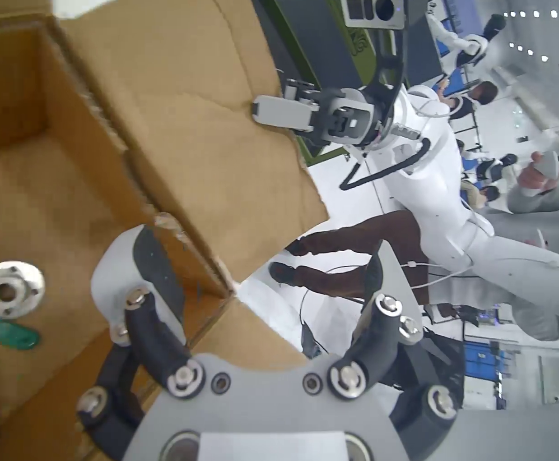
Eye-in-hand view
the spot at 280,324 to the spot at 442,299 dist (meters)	0.546
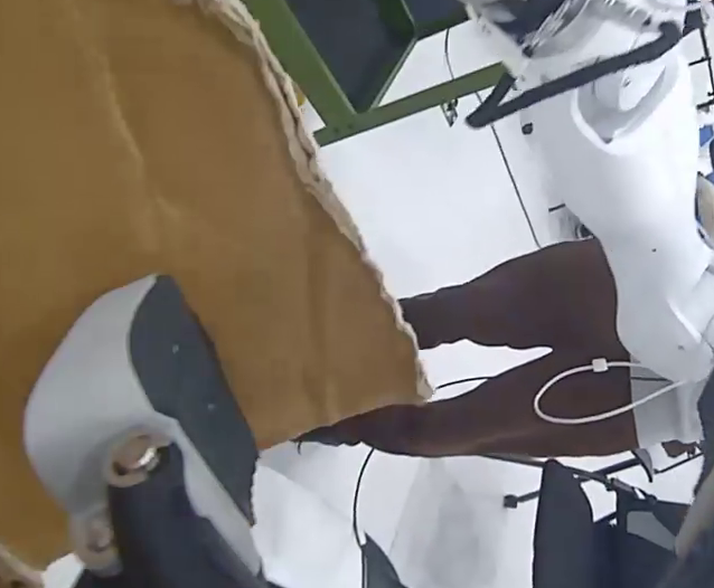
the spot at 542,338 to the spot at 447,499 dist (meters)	1.160
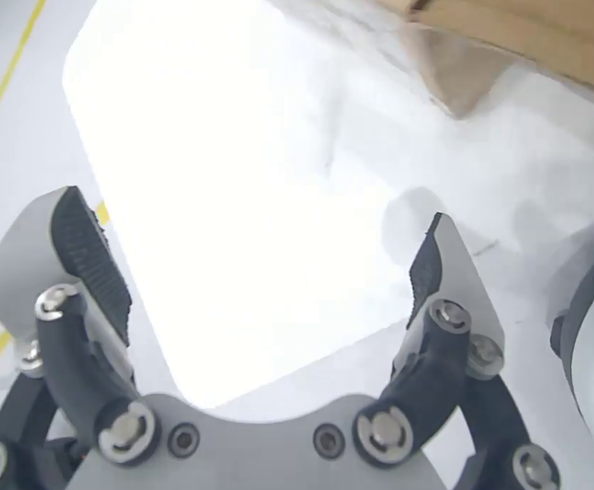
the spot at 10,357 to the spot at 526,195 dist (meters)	2.804
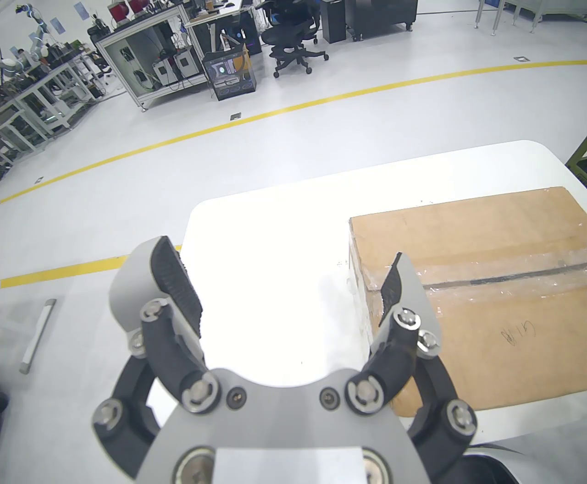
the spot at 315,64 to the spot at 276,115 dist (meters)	1.128
